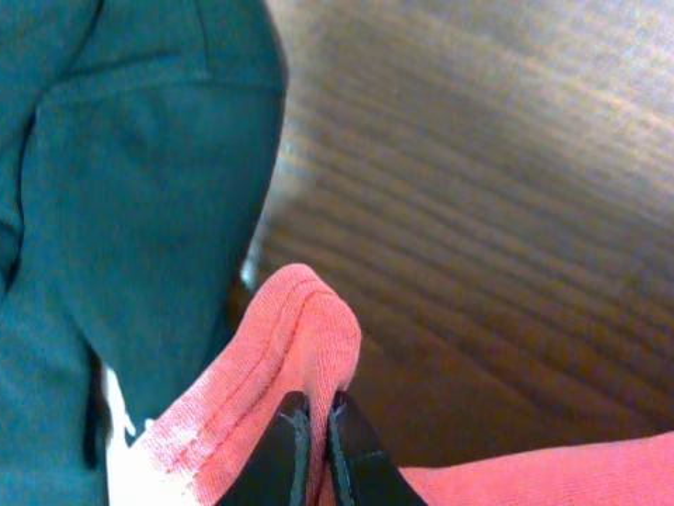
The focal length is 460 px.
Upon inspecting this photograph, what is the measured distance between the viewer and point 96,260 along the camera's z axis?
17.4cm

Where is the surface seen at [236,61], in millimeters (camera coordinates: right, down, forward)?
(-39, -74, 175)

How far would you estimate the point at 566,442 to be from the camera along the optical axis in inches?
8.72

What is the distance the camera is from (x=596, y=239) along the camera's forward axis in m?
0.206

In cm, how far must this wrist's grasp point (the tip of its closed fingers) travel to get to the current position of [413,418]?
13.4

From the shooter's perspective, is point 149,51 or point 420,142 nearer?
point 149,51

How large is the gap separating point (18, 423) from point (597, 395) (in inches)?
10.30

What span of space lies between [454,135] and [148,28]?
0.129m

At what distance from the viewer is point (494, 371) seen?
214mm

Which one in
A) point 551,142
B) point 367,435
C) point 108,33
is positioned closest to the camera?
point 367,435

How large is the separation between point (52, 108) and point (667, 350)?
0.935ft

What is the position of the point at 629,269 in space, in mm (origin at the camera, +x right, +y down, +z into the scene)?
(132, 7, 209)

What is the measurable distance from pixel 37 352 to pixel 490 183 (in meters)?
0.205

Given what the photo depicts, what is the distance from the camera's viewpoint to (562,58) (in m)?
0.193

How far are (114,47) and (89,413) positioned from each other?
0.501 feet

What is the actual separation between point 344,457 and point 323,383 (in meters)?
0.030

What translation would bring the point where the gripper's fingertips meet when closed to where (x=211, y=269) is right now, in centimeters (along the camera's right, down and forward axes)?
(-4.6, -2.7, 8.5)

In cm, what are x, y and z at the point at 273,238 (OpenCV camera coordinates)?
(-2.8, -0.6, 19.8)

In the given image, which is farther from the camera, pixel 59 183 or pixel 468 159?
pixel 468 159

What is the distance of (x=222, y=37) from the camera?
0.569ft

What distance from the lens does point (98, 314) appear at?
0.176m

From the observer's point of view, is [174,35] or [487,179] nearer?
[174,35]

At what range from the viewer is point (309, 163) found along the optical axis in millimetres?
194

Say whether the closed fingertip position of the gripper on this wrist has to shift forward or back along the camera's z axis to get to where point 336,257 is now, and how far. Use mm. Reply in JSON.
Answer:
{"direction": "forward", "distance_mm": 106}

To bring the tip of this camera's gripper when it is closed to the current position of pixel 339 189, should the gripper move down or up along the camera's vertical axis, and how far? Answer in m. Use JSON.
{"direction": "up", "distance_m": 0.061}

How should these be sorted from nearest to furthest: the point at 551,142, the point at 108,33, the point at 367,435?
1. the point at 367,435
2. the point at 108,33
3. the point at 551,142

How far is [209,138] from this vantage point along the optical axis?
178 mm
